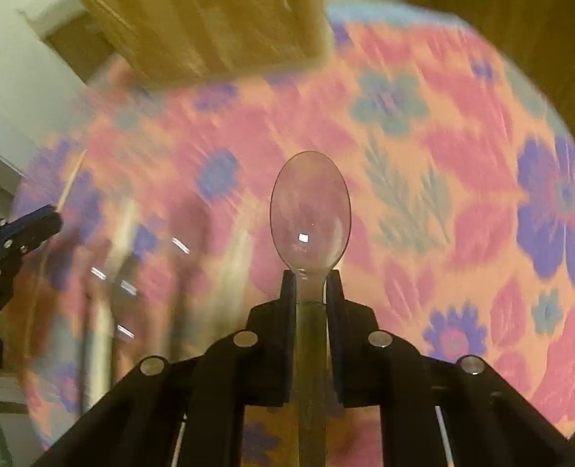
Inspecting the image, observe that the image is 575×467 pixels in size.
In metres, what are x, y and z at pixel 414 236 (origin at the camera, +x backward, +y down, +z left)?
(-0.166, 0.003, -0.074)

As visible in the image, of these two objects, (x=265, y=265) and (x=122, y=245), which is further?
(x=122, y=245)

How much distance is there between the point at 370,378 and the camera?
0.07m

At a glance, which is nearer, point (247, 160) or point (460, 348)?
point (460, 348)

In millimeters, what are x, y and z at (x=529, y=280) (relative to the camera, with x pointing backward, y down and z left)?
(-141, 33, -149)

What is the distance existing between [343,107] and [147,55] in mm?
174

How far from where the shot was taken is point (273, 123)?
0.682 feet

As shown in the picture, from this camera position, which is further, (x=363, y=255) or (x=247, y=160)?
(x=247, y=160)

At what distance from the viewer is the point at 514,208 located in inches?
6.11

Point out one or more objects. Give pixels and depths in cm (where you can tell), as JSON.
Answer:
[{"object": "cloth", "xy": [485, 210], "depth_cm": 16.0}, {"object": "clear plastic spoon", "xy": [310, 210]}]

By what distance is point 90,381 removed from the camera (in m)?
0.18

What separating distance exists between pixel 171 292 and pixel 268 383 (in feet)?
0.45

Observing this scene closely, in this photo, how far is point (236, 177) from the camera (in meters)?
0.20

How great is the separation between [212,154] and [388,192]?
12.7 centimetres

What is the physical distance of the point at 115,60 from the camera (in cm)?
29.0

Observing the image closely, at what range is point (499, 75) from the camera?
0.601 feet

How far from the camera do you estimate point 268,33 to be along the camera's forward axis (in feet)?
0.60

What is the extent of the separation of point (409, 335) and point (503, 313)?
2.39 inches
